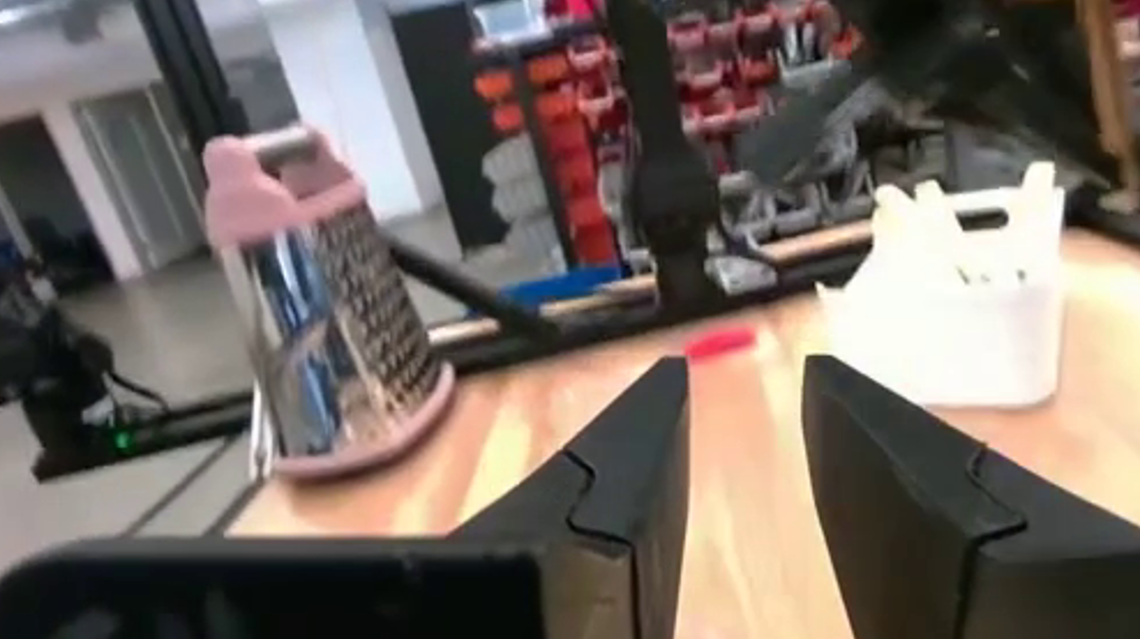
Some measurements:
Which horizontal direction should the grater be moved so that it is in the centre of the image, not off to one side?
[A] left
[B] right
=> B
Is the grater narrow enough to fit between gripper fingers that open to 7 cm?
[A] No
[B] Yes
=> A
